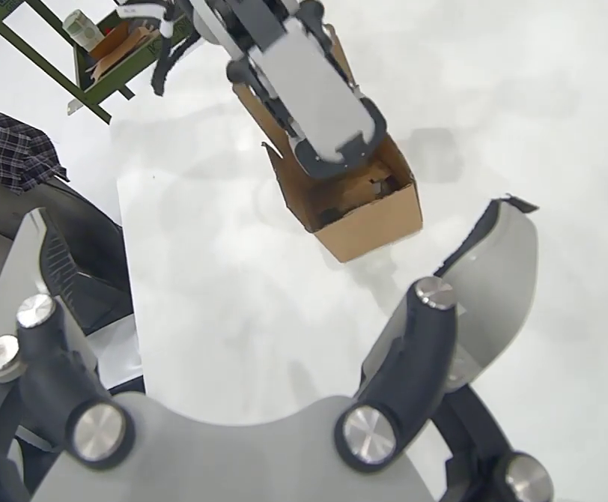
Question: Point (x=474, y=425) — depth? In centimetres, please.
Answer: 9.0 cm

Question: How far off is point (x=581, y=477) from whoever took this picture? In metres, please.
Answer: 0.257 m

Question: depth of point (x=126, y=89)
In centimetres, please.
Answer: 122.6 cm

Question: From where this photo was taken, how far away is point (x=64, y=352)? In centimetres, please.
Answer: 6.9 cm

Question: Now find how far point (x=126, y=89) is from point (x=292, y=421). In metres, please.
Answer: 1.501 m

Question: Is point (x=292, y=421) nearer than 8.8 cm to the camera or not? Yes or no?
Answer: Yes

